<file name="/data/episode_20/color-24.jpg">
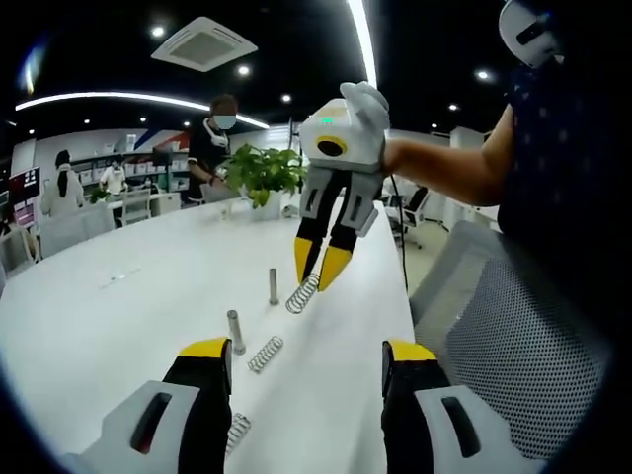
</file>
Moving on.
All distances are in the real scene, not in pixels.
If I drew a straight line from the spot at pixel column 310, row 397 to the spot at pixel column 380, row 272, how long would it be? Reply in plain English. Roughly 32.3 cm in a straight line.
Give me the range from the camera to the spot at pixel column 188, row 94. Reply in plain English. Roughly 275.1 cm from the viewpoint.
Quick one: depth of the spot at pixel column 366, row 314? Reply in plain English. It's 29.9 cm away.
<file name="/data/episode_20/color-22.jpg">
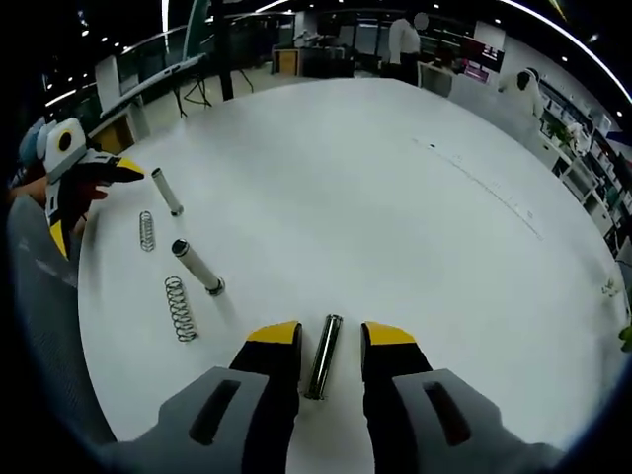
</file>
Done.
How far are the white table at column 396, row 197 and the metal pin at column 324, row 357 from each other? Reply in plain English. My estimate is 17.4 cm.
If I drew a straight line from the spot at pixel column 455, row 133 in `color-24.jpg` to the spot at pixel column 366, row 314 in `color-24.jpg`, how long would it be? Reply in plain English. I'd say 560.0 cm.
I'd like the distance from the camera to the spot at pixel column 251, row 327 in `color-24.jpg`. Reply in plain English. The spot at pixel column 251, row 327 in `color-24.jpg` sits about 25.8 cm away.
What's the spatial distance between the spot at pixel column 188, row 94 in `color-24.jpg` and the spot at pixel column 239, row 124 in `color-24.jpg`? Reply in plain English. Just about 215.1 cm.
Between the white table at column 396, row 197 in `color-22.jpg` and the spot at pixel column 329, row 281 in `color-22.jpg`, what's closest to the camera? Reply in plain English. The spot at pixel column 329, row 281 in `color-22.jpg`, I think.
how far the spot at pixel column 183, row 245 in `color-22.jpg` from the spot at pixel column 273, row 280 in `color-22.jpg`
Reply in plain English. Roughly 7.2 cm.
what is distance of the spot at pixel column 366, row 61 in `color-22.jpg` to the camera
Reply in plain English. That's 336.9 cm.
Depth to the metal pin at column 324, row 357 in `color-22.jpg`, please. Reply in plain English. Estimated at 11.2 cm.
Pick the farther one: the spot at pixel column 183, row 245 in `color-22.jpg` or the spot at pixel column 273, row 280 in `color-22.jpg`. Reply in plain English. The spot at pixel column 273, row 280 in `color-22.jpg` is deeper.
